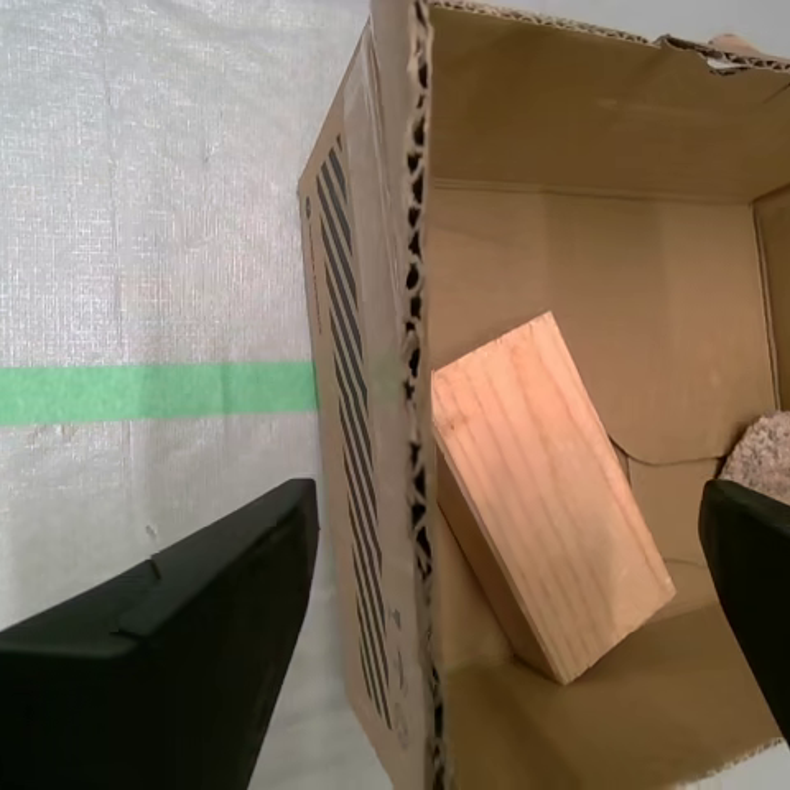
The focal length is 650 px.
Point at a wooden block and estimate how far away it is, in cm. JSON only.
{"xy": [535, 494], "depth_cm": 21.3}
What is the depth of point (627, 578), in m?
0.23
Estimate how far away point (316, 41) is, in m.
0.24
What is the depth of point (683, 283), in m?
0.29
